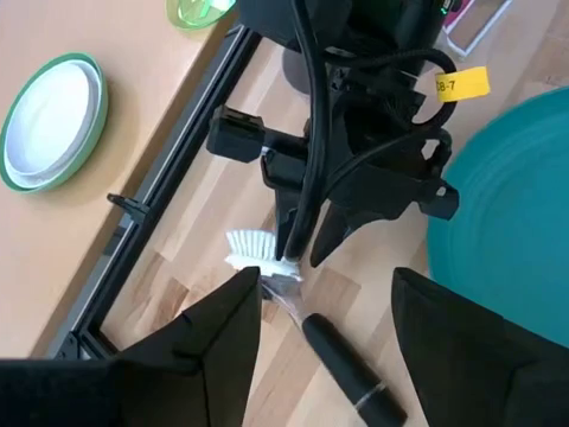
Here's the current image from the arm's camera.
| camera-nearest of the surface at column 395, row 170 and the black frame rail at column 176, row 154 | The surface at column 395, row 170 |
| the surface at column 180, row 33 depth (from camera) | 59 centimetres |
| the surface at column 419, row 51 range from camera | 22 centimetres |
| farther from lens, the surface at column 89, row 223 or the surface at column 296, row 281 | The surface at column 89, row 223 |
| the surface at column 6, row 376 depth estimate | 3 centimetres |
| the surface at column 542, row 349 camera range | 6 centimetres |
